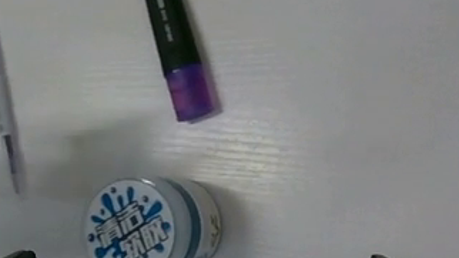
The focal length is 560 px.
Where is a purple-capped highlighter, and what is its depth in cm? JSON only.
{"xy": [183, 69], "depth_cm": 37.0}
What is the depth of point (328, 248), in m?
0.350
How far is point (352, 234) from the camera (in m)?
0.345
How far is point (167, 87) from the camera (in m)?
0.388
